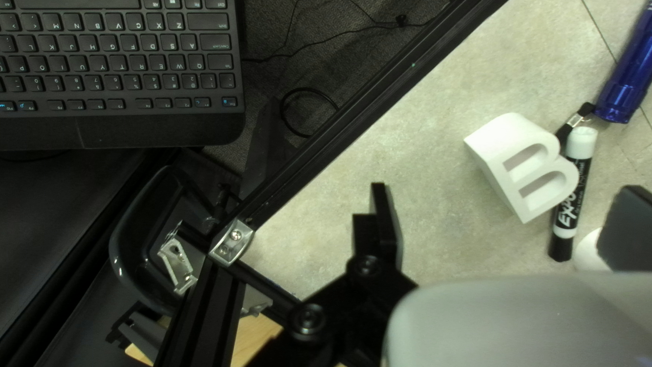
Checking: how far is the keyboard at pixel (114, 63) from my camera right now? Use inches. I'd estimate 15.7 inches.
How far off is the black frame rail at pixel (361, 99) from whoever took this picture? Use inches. About 10.8 inches.
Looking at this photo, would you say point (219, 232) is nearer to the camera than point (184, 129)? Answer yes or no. yes
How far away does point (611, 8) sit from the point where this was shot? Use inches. 9.9 inches, roughly.
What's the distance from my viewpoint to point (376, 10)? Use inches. Close to 40.3 inches.
